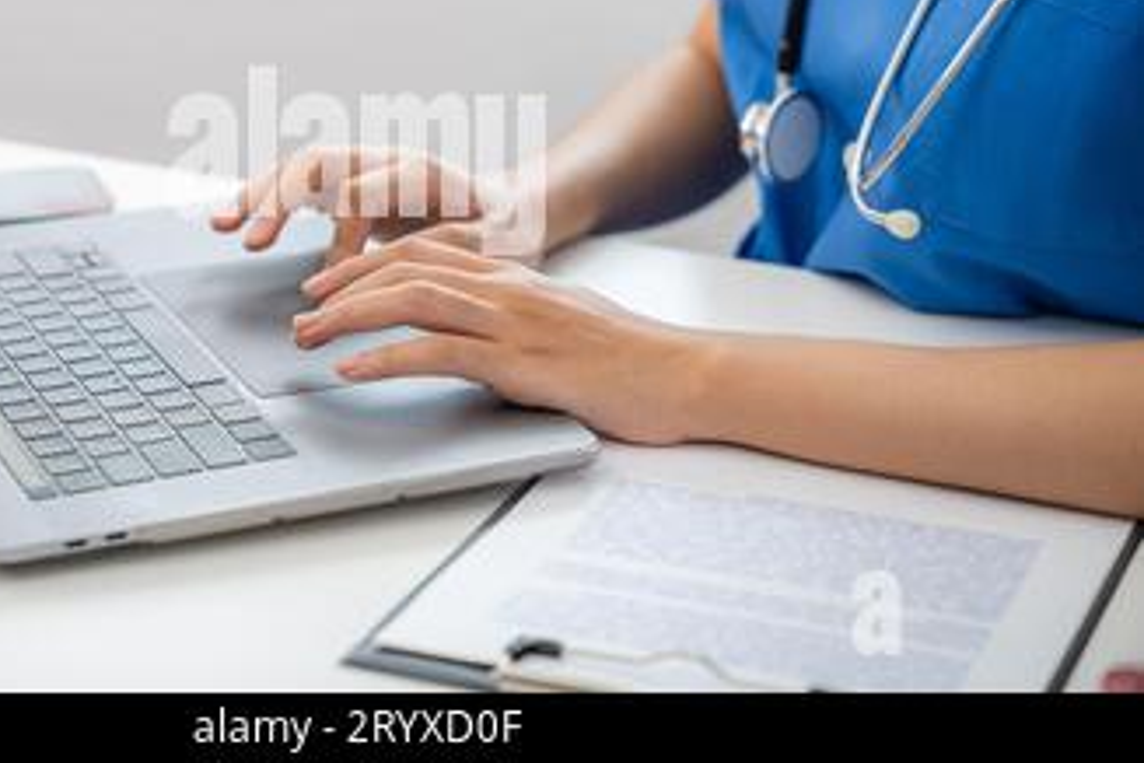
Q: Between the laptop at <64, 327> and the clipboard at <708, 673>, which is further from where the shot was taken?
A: The laptop.
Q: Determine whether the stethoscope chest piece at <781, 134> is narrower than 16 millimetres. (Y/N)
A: N.
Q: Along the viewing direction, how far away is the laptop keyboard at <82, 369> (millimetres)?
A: 1162 millimetres.
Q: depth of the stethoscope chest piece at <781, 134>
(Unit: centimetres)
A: 138.1 centimetres.
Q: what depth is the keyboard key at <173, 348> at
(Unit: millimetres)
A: 1184 millimetres.
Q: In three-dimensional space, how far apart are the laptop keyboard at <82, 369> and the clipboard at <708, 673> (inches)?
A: 10.5 inches.
